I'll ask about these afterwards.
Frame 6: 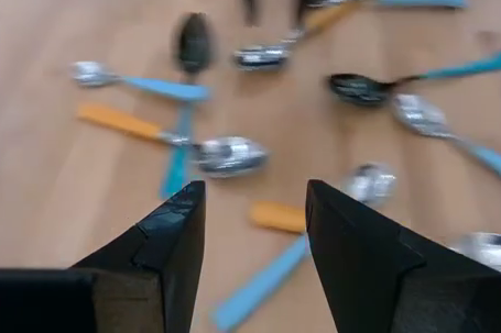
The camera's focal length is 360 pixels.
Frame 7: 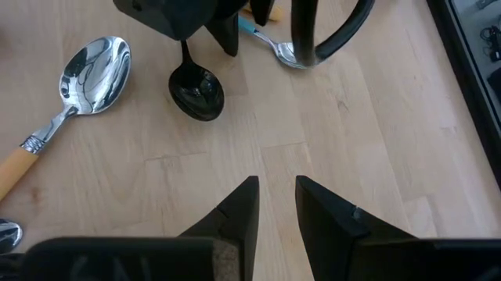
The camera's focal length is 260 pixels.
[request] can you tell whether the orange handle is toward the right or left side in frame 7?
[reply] left
